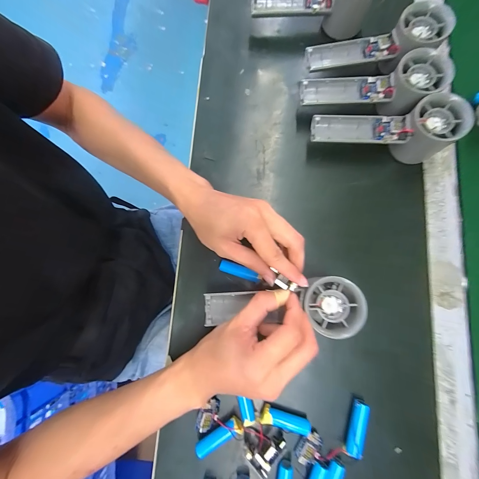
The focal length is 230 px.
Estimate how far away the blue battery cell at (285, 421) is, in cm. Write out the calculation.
Edges: (260, 412), (311, 427)
Actual size ≈ 5.7 cm
Size in pixels = √((311 - 260)² + (427 - 412)²) = 53 px
Depth = focal length × actual size / size in pixels = 230 × 5.7 / 53 = 24.7 cm
